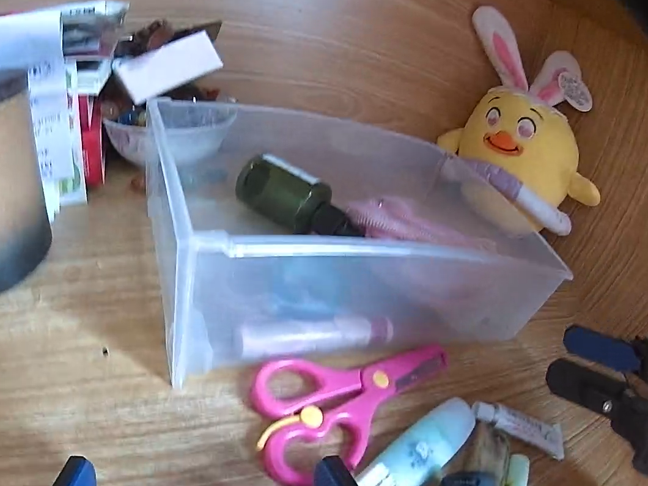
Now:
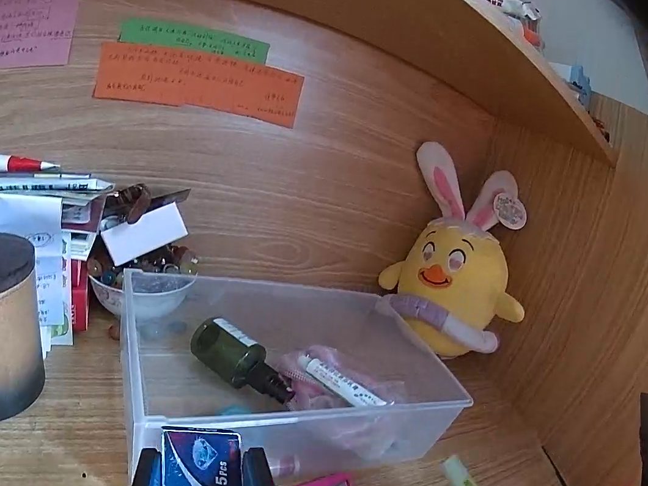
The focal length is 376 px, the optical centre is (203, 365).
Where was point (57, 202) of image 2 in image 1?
[55, 19]
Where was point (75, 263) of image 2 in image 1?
[84, 100]
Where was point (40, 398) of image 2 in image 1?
[45, 263]
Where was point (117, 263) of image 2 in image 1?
[137, 101]
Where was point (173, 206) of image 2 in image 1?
[202, 36]
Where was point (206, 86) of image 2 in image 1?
out of view
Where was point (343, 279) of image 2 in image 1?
hidden
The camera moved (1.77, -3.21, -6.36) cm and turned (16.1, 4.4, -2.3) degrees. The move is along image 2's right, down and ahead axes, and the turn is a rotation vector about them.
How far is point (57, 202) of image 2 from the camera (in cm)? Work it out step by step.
In image 1: (55, 19)
Lens distortion: too large to triangulate
Depth ≈ 21.5 cm
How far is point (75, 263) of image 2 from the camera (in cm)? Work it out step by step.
In image 1: (84, 100)
Lens distortion: too large to triangulate
Depth ≈ 28.3 cm
